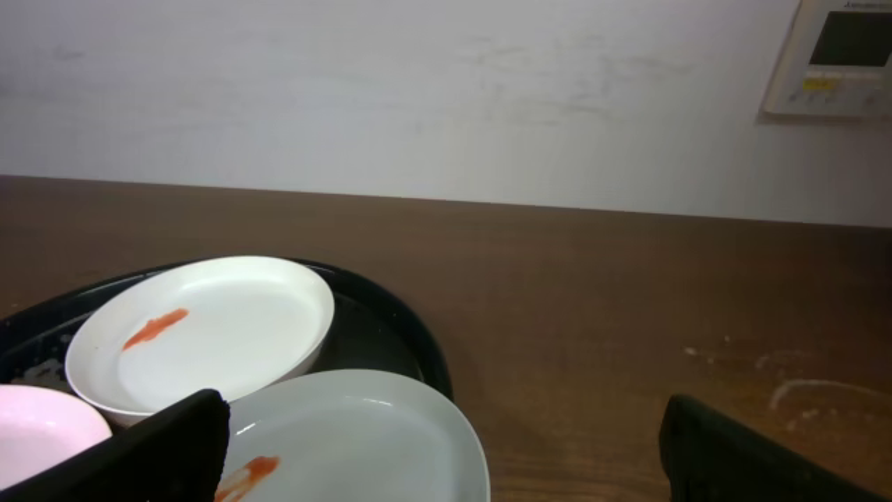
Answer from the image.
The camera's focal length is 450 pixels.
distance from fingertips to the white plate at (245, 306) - 351 millimetres
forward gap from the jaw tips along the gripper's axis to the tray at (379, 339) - 232 millimetres
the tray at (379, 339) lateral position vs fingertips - left by 52 millimetres
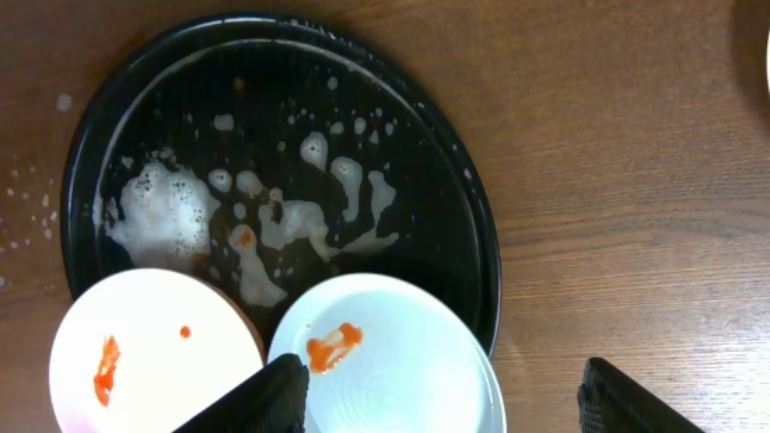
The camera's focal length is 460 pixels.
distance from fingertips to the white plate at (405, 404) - 260 millimetres
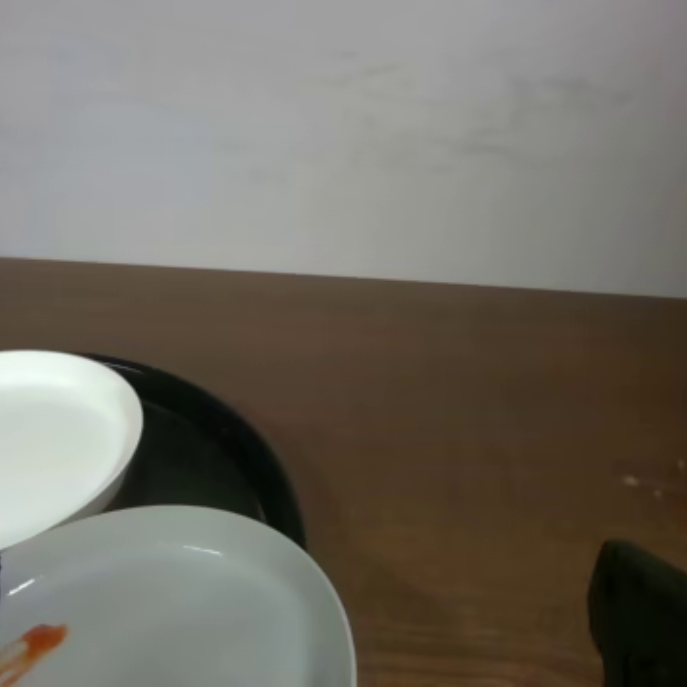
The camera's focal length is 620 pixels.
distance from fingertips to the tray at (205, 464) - 279 millimetres
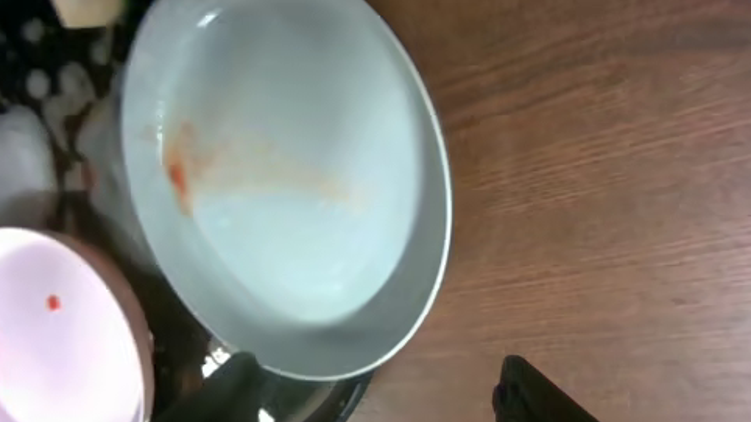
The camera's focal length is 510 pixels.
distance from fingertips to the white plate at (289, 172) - 170 millimetres
